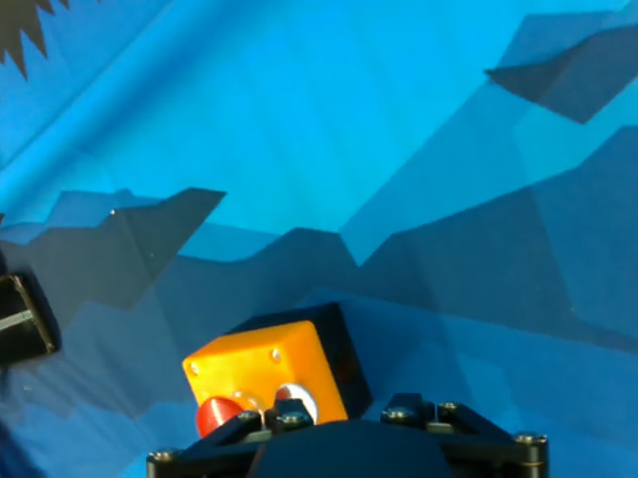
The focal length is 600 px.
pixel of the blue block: not in view
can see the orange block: yes
